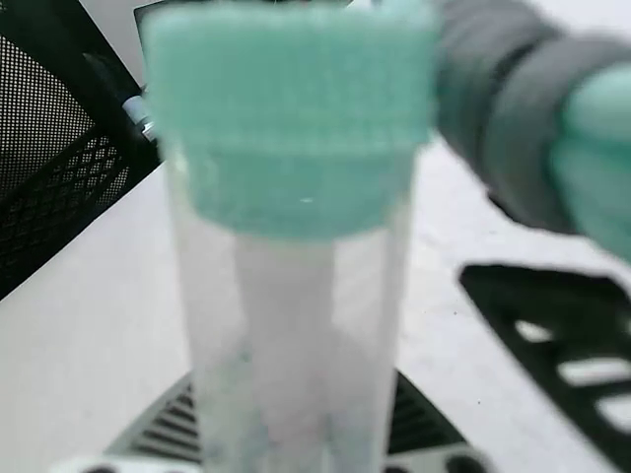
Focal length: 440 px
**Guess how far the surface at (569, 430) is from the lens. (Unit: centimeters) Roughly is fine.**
That's 18 centimeters.

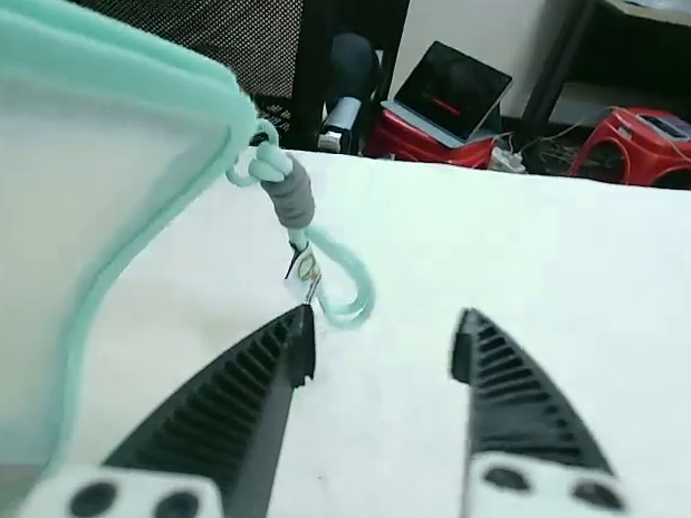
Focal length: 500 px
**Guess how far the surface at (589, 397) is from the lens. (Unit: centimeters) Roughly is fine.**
That's 31 centimeters.

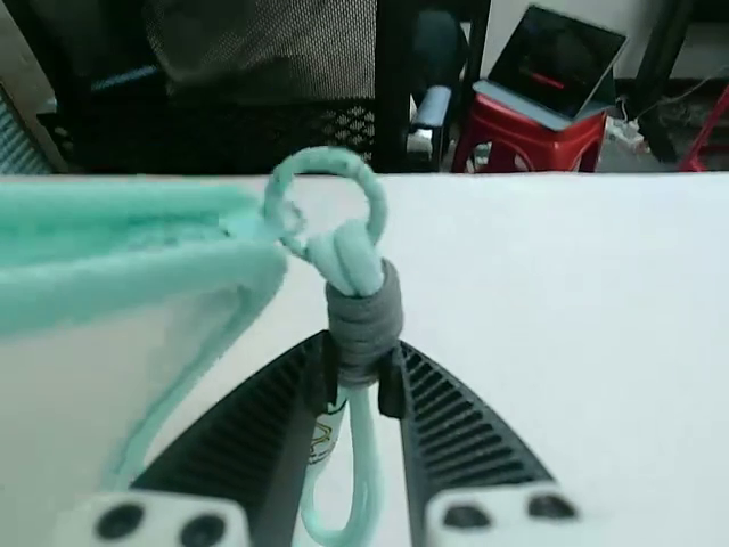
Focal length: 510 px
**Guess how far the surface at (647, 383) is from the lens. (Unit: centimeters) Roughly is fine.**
That's 29 centimeters.

